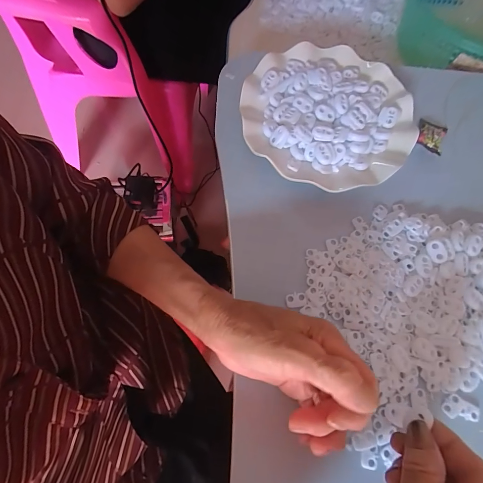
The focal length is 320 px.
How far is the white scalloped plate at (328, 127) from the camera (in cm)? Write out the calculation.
Opposite edges: (242, 125), (418, 127)
Real span ≈ 18.1 cm
Apparent span = √((418 − 242)² + (127 − 125)²) = 176 px
Depth = focal length × real span / apparent span = 320 × 18.1 / 176 = 32.9 cm
